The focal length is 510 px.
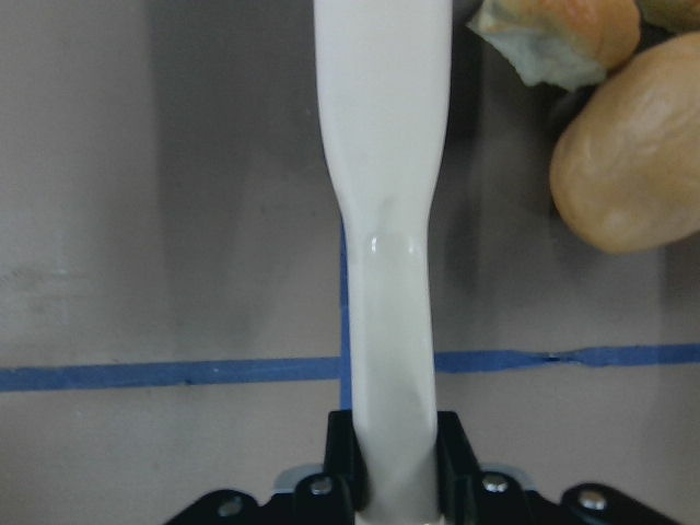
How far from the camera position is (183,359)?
215 millimetres

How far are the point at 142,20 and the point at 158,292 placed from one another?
0.10m

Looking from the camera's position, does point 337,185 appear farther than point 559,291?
No

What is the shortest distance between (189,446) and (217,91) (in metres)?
0.15

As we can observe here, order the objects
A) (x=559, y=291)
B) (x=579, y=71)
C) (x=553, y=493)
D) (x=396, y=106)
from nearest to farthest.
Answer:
(x=396, y=106) → (x=579, y=71) → (x=559, y=291) → (x=553, y=493)

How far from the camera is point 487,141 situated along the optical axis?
0.705ft

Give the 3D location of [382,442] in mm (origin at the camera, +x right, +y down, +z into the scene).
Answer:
(6, 48, 137)

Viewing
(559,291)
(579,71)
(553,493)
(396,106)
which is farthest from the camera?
(553,493)

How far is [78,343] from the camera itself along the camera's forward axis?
20.7cm

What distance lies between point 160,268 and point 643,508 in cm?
17.8

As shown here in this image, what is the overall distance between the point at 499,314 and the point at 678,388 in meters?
0.11

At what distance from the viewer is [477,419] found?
0.790 feet

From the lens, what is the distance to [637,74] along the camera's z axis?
180 millimetres

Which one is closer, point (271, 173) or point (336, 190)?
point (336, 190)

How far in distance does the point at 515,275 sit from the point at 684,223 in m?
0.07

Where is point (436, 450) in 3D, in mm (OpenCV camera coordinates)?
(21, 51, 140)

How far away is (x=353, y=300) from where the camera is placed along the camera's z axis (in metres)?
0.14

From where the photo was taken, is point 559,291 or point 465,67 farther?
point 559,291

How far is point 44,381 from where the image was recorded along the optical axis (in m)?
0.21

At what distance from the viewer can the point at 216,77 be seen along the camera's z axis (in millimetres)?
194

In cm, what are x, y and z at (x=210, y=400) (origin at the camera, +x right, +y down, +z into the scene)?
(-6.4, 6.0, 22.0)

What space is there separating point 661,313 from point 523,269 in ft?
0.25

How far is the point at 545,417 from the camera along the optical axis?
0.807ft
